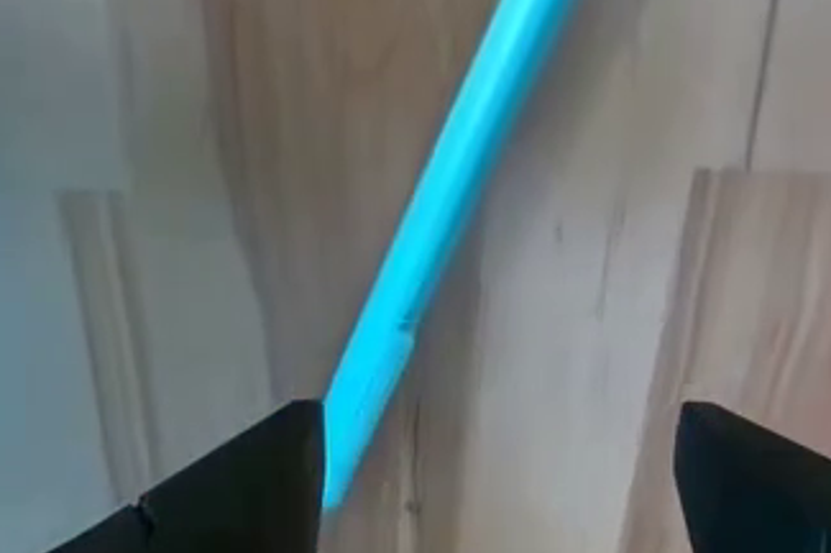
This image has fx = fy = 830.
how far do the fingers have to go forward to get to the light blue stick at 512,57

0.024 meters

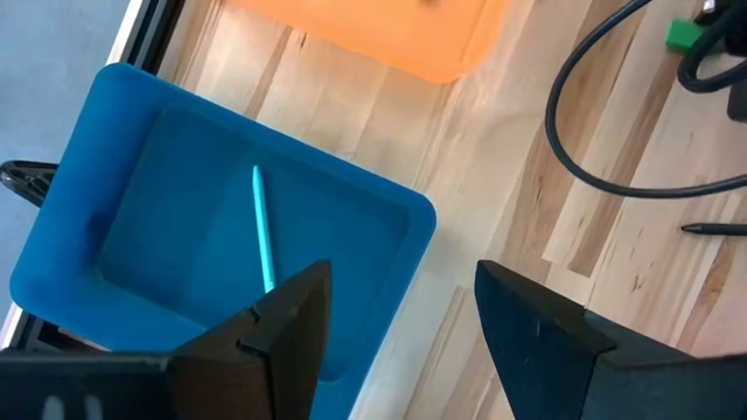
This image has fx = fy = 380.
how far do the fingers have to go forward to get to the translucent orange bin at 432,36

0.253 meters

